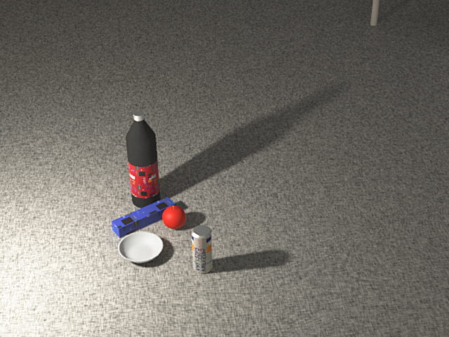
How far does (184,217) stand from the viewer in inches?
85.47

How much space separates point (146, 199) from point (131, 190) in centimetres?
5.5

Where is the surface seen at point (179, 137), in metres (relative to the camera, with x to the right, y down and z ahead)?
(-0.155, -0.106, 2.588)

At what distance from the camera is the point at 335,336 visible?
1.850 meters

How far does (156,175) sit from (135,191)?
3.15 inches

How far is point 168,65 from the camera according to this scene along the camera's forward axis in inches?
119.02

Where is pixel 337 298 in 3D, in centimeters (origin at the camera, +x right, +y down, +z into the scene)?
(29.5, 34.1, 195.5)

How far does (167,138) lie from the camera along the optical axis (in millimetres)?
2585

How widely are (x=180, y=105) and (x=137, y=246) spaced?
2.597 feet

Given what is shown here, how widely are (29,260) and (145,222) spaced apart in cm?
34.6

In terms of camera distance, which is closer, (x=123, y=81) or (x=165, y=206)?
(x=165, y=206)

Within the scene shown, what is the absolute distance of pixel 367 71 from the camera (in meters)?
2.967

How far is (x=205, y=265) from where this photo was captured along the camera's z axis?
2.017m

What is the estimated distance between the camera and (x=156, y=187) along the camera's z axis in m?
2.247

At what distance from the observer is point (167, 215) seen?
215.6 cm

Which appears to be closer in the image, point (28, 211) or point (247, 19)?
point (28, 211)

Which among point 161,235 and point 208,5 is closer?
point 161,235
